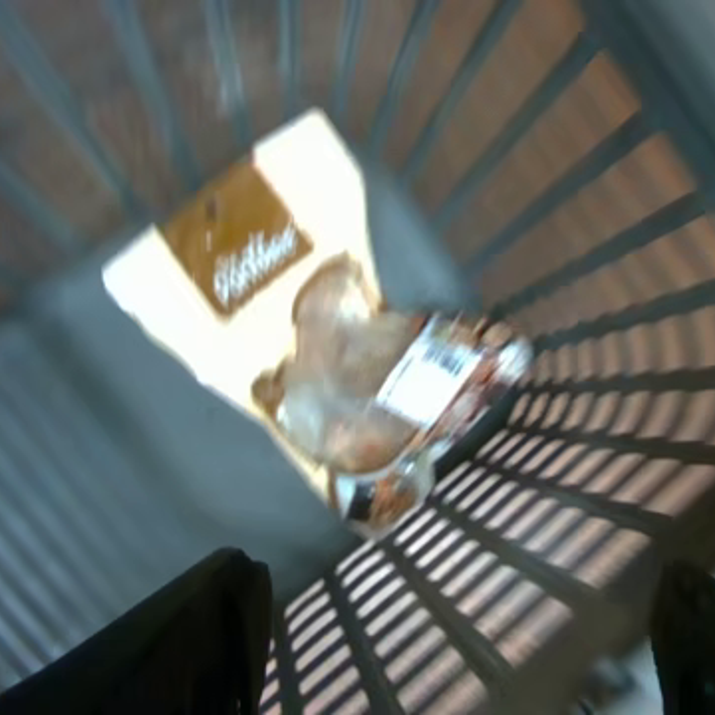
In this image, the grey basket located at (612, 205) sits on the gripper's right.
